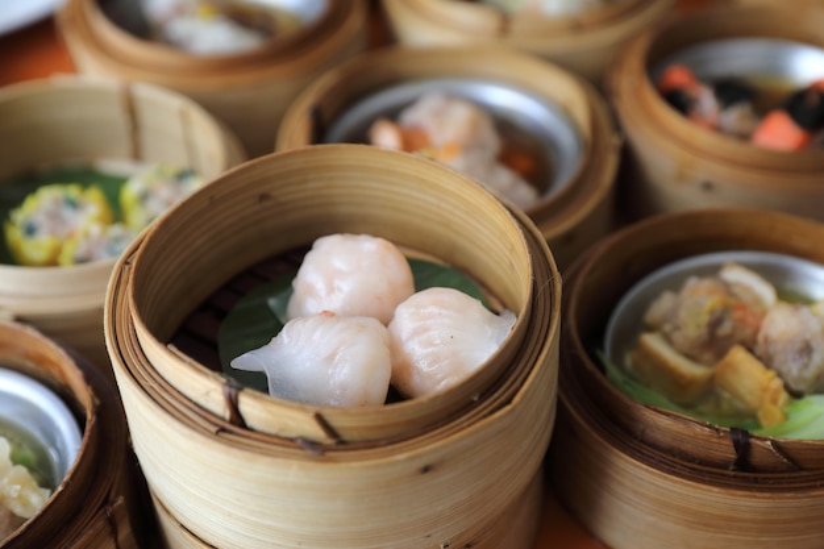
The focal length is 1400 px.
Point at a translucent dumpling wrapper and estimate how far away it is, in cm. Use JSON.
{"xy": [325, 361], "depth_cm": 41.6}
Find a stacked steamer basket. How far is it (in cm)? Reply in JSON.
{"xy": [511, 103], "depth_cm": 59.4}
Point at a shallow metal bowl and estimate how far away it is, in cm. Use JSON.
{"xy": [496, 102], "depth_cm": 59.6}
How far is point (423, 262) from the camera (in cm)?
47.3
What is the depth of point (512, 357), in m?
0.40
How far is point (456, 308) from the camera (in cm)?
42.8
